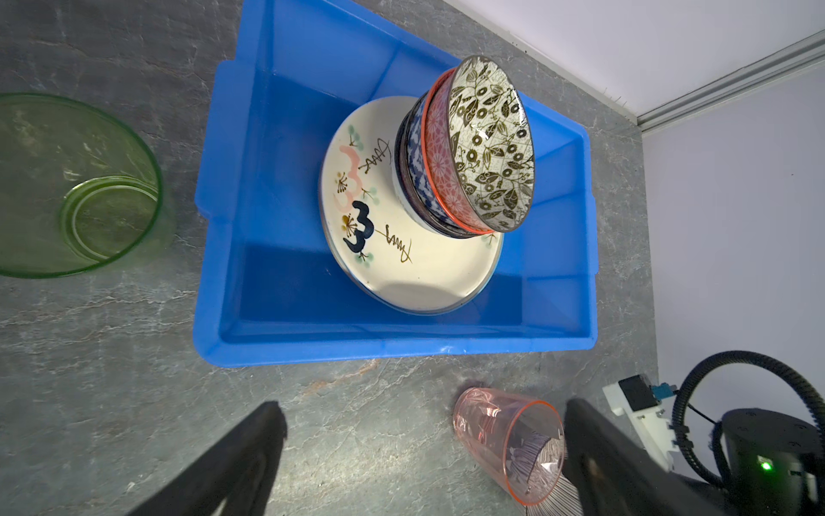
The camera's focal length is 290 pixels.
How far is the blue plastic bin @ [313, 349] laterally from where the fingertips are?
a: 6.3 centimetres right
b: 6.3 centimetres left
b
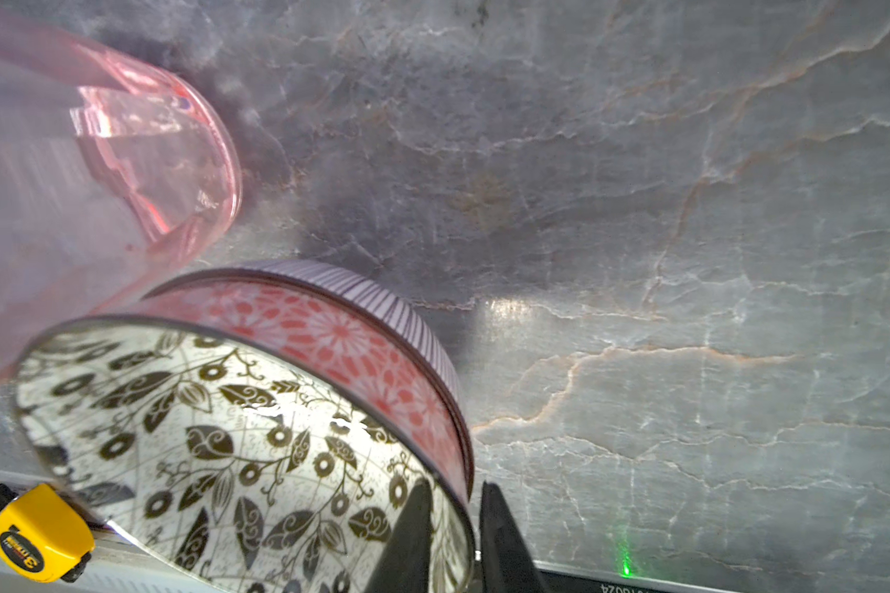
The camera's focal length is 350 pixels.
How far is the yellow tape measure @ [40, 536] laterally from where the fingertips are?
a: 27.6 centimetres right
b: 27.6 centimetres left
b
